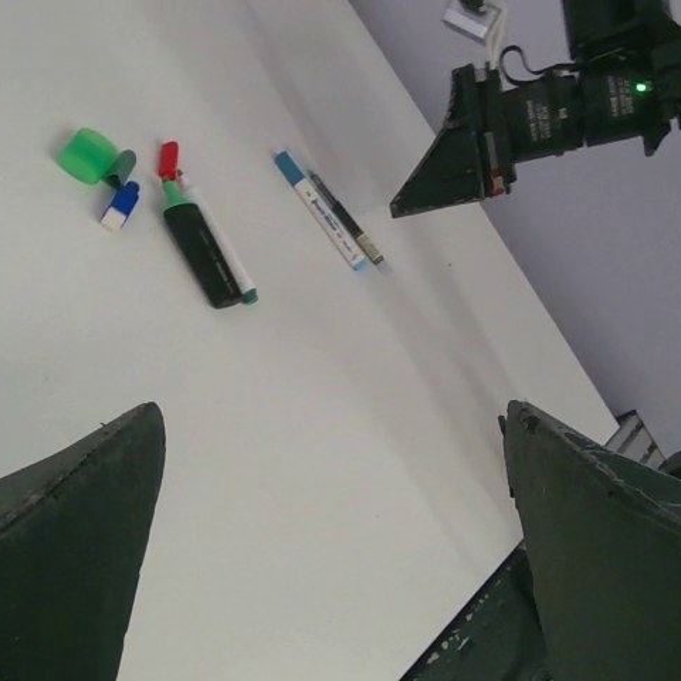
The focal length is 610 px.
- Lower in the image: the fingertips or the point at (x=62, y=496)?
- The point at (x=62, y=496)
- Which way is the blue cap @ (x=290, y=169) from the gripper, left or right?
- Left
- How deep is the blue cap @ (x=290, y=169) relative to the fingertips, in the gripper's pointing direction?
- 36.6 centimeters
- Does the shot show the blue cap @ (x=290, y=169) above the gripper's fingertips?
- Yes
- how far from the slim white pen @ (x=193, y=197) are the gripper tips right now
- 31.4 centimeters
